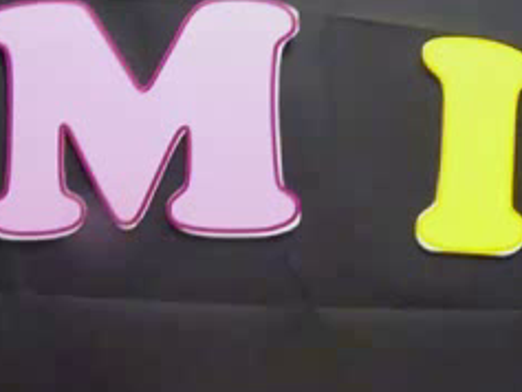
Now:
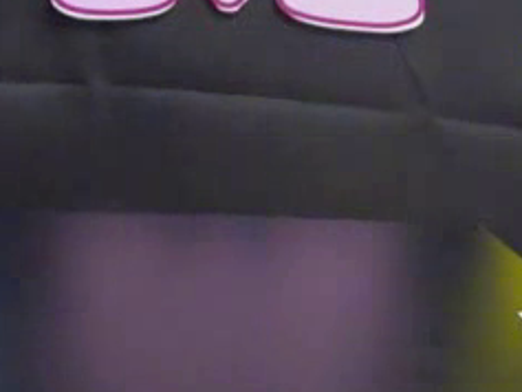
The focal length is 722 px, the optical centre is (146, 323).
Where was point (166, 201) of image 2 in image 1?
[84, 386]
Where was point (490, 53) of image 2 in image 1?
[370, 242]
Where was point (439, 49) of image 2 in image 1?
[319, 244]
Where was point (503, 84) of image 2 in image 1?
[386, 269]
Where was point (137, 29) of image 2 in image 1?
[55, 245]
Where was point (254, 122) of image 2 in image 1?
[154, 318]
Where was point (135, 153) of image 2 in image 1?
[56, 346]
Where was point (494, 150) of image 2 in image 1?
[381, 327]
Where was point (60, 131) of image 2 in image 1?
out of view
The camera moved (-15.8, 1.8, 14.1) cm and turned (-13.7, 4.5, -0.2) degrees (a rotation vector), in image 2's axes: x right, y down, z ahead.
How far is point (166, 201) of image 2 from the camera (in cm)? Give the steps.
Same point in image 1: (84, 386)
Lens distortion: too large to triangulate
Depth ≈ 68.3 cm
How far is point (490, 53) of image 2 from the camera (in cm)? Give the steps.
Same point in image 1: (370, 242)
Lens distortion: too large to triangulate
Depth ≈ 64.6 cm
